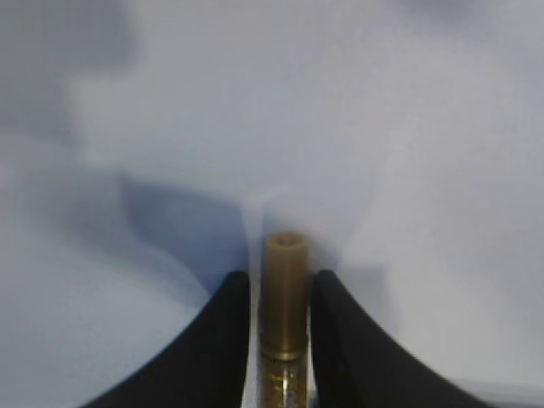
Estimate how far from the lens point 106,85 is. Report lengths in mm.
101 mm
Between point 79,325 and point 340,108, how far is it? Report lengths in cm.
9.3 cm
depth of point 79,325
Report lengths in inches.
4.6 in
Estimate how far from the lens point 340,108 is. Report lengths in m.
0.108 m
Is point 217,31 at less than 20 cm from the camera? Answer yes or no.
yes
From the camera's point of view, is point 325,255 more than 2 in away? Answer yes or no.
yes
